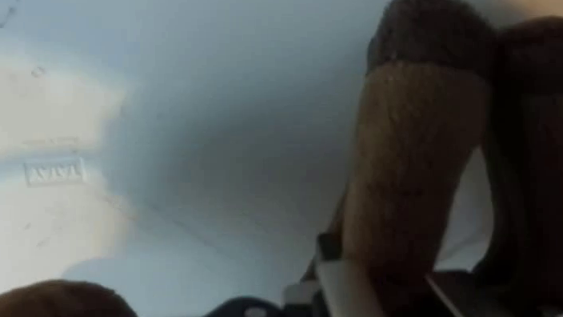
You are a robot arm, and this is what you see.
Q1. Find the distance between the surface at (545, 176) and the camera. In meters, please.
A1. roughly 0.134 m

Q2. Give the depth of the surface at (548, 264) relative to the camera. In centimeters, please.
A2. roughly 13.3 cm

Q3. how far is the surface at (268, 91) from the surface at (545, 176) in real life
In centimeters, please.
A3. roughly 9.3 cm

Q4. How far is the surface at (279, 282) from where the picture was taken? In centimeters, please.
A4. roughly 21.5 cm

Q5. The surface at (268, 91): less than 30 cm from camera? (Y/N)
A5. Y

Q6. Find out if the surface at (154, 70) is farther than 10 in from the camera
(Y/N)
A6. N

